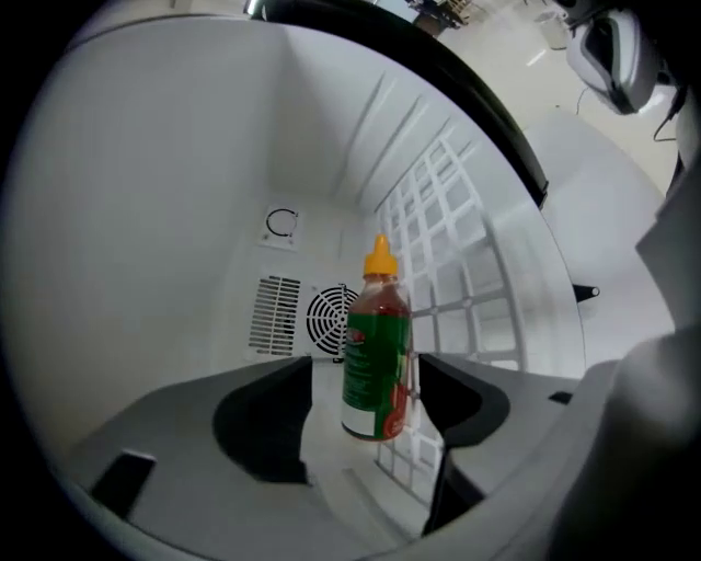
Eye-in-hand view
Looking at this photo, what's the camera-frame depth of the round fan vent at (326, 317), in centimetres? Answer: 17 centimetres
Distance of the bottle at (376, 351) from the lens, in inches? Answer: 4 inches
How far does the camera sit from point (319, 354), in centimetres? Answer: 16 centimetres
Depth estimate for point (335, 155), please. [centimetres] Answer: 17 centimetres
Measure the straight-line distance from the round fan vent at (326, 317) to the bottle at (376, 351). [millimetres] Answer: 87 millimetres
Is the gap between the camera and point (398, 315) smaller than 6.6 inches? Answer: yes
